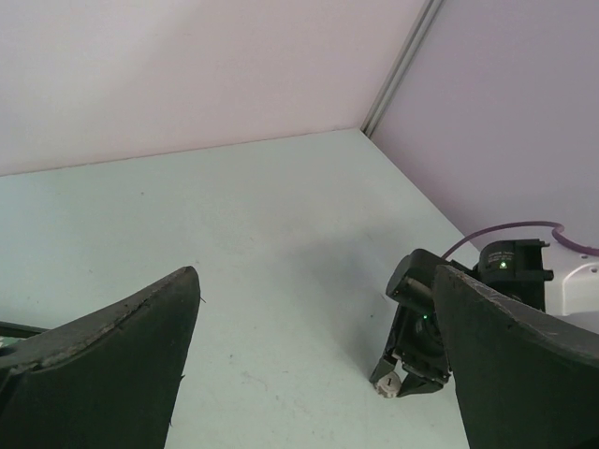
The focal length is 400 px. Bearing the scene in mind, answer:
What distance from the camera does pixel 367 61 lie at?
907 millimetres

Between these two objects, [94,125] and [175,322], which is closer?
[175,322]

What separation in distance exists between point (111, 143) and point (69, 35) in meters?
0.19

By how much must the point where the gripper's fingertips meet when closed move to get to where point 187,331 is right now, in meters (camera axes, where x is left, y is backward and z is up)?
(0.044, 0.011, -0.018)

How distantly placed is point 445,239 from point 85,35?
0.75m

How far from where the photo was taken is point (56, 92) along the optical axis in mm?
584

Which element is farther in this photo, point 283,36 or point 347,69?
point 347,69

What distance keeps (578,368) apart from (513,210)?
886 millimetres

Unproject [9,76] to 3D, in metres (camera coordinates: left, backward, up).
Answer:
(0.376, -0.539, 0.193)

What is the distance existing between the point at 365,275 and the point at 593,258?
39.8cm

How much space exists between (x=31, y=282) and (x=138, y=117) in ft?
1.01

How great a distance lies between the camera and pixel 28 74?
549 millimetres

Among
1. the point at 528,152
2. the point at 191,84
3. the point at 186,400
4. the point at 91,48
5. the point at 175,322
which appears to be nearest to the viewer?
the point at 175,322

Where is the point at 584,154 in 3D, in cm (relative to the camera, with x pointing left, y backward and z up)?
(-52.9, -71.3, 12.9)

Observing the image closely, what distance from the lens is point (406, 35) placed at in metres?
0.92

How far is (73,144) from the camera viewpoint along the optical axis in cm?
65.7

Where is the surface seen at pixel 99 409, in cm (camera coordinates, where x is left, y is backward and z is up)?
(4.1, -8.5, -3.8)

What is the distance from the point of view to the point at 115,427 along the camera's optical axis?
91 millimetres

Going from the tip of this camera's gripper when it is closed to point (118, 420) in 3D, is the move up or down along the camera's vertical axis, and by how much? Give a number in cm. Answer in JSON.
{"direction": "down", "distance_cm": 2.6}

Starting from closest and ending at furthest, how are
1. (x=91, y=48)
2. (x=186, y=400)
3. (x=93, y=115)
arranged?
(x=186, y=400) < (x=91, y=48) < (x=93, y=115)

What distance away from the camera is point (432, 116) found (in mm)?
945

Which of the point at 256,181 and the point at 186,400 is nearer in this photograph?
the point at 186,400

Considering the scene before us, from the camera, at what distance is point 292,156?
89.6 cm

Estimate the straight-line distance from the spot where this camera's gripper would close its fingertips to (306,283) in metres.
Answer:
0.52

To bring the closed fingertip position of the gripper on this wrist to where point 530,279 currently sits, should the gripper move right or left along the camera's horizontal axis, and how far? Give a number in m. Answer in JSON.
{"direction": "right", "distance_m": 0.215}

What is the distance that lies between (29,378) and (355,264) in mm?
687

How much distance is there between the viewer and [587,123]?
2.293 ft
